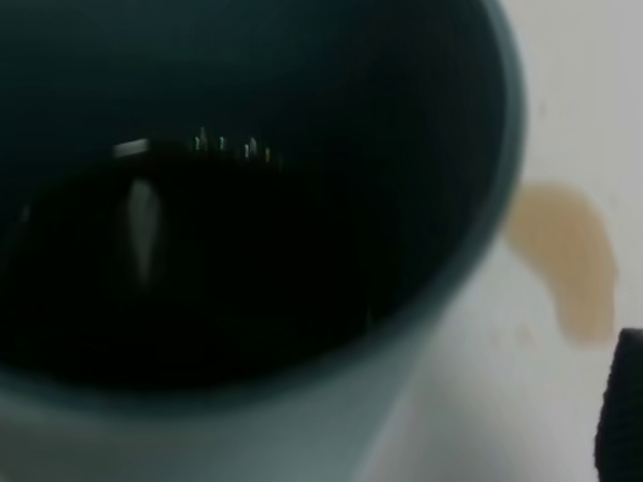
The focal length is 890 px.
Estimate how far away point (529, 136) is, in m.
0.185
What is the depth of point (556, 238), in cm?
17.2
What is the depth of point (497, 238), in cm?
16.9
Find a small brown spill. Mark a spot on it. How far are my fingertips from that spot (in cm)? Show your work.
Where the fingertips would meet: at (235, 432), depth ≈ 12.0 cm
Small brown spill: at (556, 231), depth ≈ 17.2 cm
Forward = object depth − fingertip depth = 17.2 − 12.0 = 5.2 cm
Right of the fingertips ≈ 6.4 cm
Down from the fingertips ≈ -2.5 cm
Total distance = √(forward² + right² + down²) = √(5.2² + 6.4² + (-2.5)²) = 8.6 cm
